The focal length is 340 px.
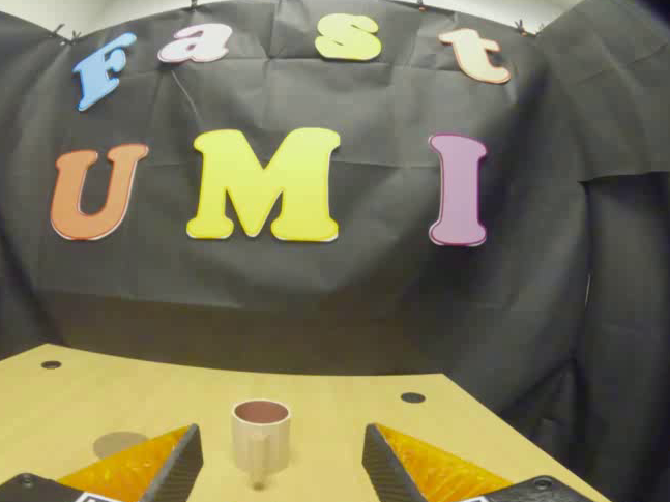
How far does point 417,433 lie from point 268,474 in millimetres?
270

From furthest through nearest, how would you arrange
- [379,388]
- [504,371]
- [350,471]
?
[504,371] → [379,388] → [350,471]

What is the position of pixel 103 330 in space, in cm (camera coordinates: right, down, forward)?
(-60.7, 22.6, 69.9)

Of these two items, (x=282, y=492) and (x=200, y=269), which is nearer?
(x=282, y=492)

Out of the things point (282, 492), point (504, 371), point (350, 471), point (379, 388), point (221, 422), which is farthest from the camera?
point (504, 371)

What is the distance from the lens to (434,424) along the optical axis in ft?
1.66

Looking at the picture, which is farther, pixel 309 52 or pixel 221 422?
pixel 309 52

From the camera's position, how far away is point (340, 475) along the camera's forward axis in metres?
0.35

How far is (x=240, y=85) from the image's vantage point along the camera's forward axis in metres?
0.80

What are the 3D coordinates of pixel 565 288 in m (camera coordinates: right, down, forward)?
(0.642, 0.091, 0.750)

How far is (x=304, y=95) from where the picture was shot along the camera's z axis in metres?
0.81

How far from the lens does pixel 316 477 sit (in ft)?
1.13

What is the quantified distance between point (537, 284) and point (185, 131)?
1030 mm

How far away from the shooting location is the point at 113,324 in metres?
0.70

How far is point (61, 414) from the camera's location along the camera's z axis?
367 millimetres

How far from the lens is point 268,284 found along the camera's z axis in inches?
29.17

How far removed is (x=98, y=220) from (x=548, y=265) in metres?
1.20

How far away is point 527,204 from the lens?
77.4 centimetres

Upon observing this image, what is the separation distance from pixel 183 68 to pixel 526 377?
1400mm

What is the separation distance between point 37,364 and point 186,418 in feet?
1.58

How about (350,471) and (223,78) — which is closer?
(350,471)

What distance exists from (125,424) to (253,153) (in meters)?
0.73

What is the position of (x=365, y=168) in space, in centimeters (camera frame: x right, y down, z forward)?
(7.6, -22.9, 78.8)
